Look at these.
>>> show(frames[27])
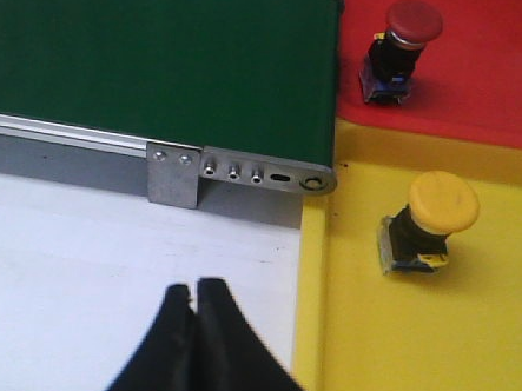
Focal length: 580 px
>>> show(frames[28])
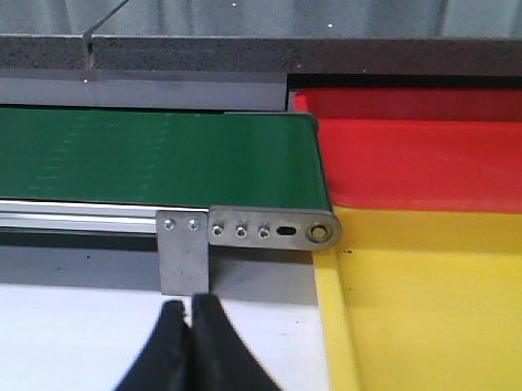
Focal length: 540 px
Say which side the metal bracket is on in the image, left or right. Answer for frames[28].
left
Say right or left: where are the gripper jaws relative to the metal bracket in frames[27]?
right
